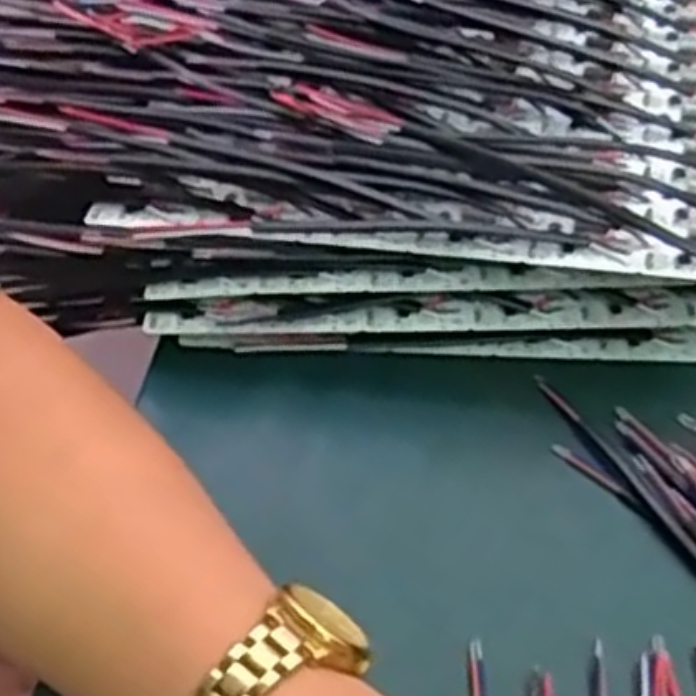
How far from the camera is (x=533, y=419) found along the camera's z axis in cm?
38.6

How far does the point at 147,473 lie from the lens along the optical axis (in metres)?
0.305

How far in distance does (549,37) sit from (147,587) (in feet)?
0.988

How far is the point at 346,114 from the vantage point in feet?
1.333

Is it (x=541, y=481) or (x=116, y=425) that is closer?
(x=116, y=425)

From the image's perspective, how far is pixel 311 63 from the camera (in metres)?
0.433

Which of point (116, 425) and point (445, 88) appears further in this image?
point (445, 88)

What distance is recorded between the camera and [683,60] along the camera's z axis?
1.489 feet

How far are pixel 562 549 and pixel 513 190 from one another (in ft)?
0.417

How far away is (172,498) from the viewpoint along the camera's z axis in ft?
0.984

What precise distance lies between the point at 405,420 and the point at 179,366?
0.284 ft

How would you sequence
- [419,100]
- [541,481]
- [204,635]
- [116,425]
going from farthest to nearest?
[419,100], [541,481], [116,425], [204,635]

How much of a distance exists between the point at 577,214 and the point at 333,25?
0.145 metres

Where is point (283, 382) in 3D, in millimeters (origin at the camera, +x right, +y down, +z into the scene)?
(-24, 13, 400)

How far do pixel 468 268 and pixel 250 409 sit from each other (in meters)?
0.094

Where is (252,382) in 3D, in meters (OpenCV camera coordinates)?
(-0.035, 0.013, 0.400)

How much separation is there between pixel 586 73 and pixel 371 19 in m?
0.092

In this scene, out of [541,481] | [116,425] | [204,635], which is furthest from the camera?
[541,481]

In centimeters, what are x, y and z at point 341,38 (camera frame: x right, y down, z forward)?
(-0.3, -12.6, 43.9)

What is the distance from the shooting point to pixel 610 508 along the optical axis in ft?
1.168

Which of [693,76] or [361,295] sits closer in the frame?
[361,295]

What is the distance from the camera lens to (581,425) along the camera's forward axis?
14.96 inches

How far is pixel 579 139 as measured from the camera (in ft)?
1.339
